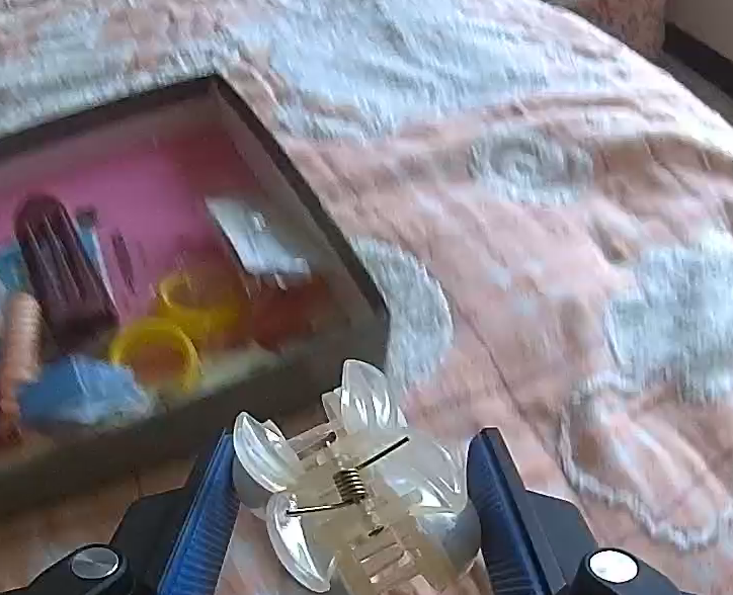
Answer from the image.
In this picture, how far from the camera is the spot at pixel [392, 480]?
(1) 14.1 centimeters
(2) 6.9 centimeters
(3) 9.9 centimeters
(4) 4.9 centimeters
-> (3) 9.9 centimeters
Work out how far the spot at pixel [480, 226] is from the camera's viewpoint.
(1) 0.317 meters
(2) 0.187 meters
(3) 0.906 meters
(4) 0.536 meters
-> (1) 0.317 meters
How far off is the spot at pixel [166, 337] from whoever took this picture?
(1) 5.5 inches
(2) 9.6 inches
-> (2) 9.6 inches
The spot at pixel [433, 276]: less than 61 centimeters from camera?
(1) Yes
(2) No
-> (1) Yes
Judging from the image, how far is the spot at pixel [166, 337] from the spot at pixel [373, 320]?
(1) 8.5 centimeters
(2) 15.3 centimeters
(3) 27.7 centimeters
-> (1) 8.5 centimeters
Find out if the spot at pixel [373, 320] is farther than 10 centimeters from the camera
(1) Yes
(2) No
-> (1) Yes
